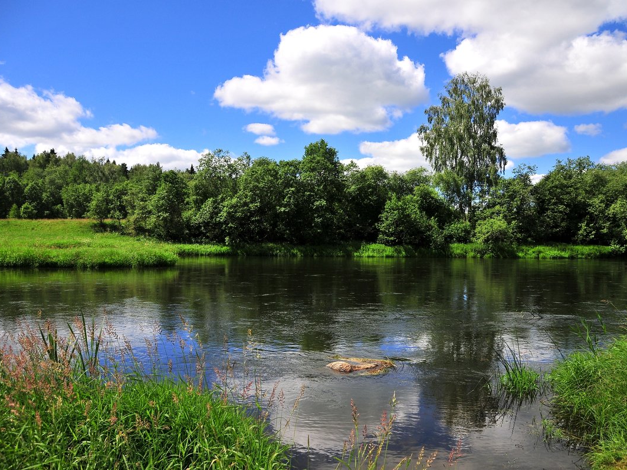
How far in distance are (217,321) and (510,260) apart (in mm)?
41826

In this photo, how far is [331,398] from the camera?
26.7ft

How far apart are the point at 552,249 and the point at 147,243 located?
48347 mm

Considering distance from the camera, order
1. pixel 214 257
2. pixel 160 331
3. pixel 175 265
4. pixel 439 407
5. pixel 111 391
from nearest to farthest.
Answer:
pixel 111 391 < pixel 439 407 < pixel 160 331 < pixel 175 265 < pixel 214 257

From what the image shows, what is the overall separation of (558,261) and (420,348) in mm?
41856

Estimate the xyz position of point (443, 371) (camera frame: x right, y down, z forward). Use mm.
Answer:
(2963, 3110, 9753)

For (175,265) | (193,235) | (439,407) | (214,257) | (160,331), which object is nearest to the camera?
(439,407)

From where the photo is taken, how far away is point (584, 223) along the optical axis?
185 ft

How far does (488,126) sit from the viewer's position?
56071 mm

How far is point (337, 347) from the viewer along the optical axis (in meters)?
12.0

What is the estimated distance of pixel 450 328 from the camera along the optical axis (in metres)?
14.2

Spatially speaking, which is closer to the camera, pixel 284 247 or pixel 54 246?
pixel 54 246

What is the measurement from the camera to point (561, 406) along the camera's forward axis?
7576 mm

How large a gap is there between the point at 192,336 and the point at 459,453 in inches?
343

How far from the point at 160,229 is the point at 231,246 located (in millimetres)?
11594

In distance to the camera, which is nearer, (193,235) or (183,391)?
(183,391)

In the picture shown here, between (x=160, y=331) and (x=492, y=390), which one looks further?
(x=160, y=331)

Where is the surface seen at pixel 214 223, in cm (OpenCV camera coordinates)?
(-1262, -151, 5603)

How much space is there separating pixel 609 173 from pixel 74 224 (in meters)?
83.1

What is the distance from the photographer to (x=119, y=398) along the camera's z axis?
4.52 meters

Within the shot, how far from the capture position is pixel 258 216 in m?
56.9

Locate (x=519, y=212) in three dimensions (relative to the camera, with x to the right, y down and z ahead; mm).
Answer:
(27310, -2972, 56618)

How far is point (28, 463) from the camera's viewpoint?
12.3ft
